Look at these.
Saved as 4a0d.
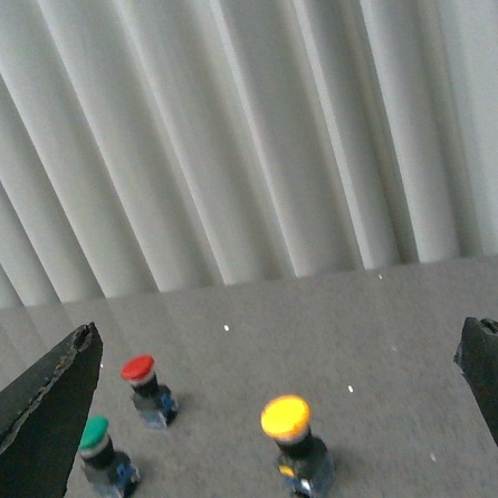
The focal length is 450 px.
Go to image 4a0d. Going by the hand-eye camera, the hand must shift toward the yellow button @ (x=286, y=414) down.
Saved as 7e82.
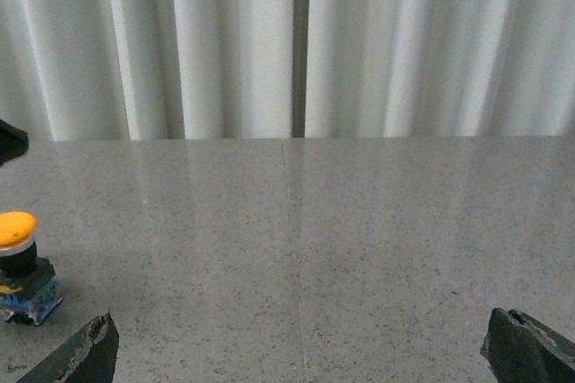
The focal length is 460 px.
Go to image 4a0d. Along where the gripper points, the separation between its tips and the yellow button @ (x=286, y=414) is 6 inches.
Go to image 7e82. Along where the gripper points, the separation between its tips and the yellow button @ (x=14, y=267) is 7 inches.
